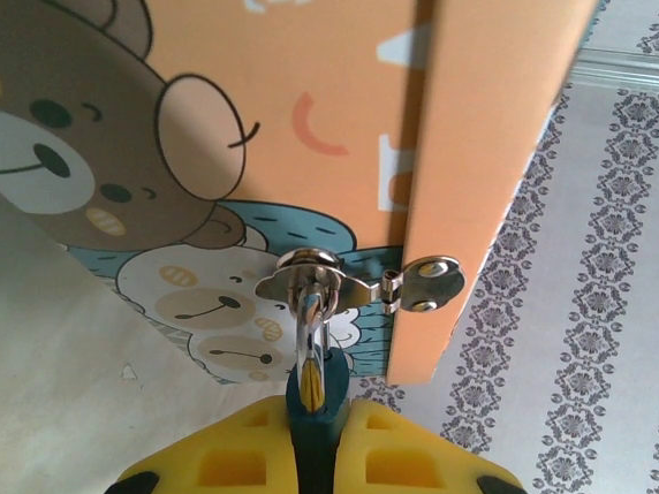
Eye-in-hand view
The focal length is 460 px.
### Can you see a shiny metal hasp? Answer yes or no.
yes

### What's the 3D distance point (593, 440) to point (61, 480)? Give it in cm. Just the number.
68.4

